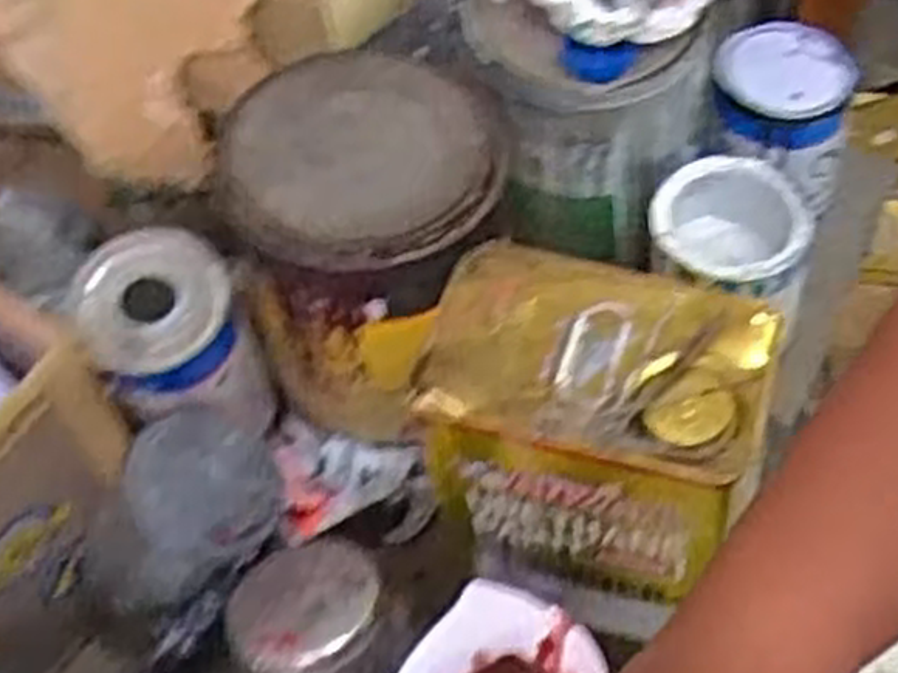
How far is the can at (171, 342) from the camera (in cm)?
68.5
